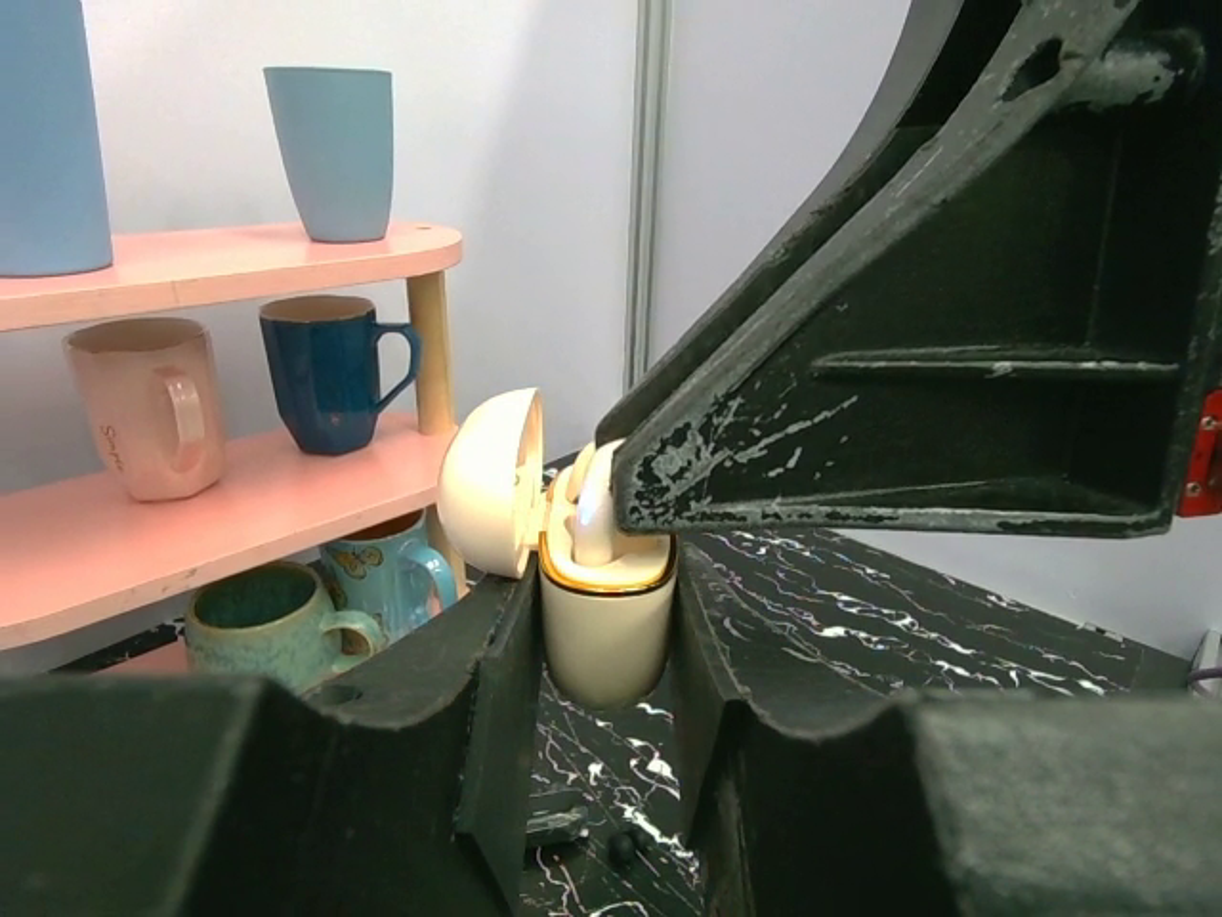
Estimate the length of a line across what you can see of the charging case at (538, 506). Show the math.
True size ~ 5.1 cm
Edge pixels: (472, 415), (660, 673)
Size in the image = sqrt((660 - 472)**2 + (673 - 415)**2) = 319 px
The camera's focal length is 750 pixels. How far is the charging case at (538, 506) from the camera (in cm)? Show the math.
Depth = focal length * true size / size in the image = 750 * 5.1 / 319 = 12.0 cm
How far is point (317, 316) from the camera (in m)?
0.541
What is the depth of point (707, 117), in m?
0.912
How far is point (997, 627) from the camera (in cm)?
73.2
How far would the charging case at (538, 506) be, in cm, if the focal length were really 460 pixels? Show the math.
Depth = focal length * true size / size in the image = 460 * 5.1 / 319 = 7.4 cm
